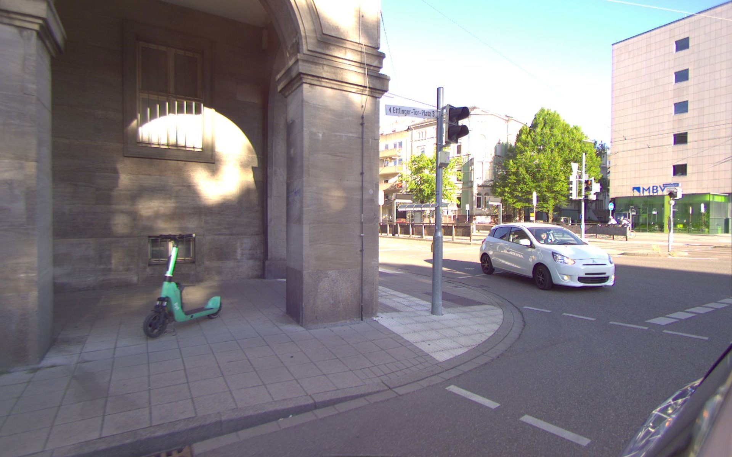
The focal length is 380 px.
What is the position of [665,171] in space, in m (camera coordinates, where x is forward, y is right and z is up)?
(42.54, 34.20, 5.73)

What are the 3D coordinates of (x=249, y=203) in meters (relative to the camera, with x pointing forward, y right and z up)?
(8.02, -2.36, 0.41)

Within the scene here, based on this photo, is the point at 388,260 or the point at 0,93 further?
the point at 388,260

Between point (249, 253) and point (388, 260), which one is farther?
point (388, 260)

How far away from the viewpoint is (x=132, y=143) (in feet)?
22.7

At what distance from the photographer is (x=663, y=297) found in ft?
24.6

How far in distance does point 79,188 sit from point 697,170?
5280 centimetres

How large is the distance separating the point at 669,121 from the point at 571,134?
9574 mm

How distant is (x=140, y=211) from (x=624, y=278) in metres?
11.3

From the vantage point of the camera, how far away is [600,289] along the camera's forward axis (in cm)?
834

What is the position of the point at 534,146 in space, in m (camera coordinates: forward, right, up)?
(47.36, 21.69, 9.40)

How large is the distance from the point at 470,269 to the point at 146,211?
885cm

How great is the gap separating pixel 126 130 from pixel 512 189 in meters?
46.4

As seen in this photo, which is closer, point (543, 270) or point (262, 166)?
point (262, 166)

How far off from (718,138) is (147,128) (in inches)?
2034

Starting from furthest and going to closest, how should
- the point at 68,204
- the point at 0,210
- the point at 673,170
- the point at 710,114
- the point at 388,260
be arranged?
1. the point at 673,170
2. the point at 710,114
3. the point at 388,260
4. the point at 68,204
5. the point at 0,210

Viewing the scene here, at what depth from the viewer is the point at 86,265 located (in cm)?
660

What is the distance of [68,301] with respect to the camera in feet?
18.9

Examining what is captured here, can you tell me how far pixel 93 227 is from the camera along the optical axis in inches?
263

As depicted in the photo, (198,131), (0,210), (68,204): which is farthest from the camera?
(198,131)

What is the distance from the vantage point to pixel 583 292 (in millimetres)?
8091

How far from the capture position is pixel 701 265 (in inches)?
457

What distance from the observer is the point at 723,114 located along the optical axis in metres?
38.3
